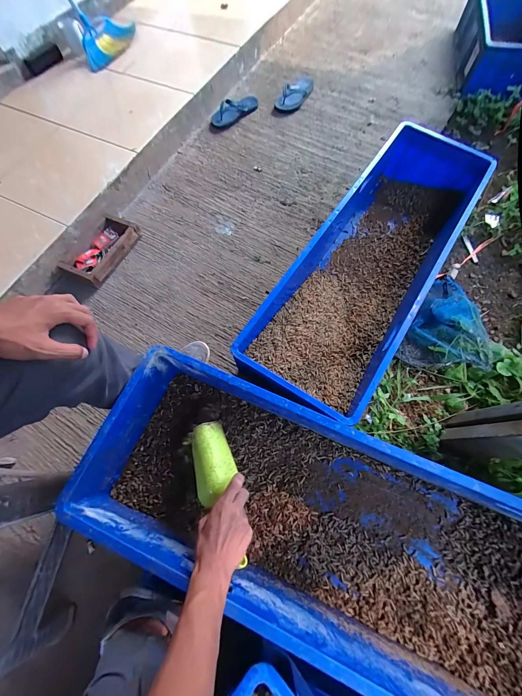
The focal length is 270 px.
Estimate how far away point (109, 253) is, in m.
0.97
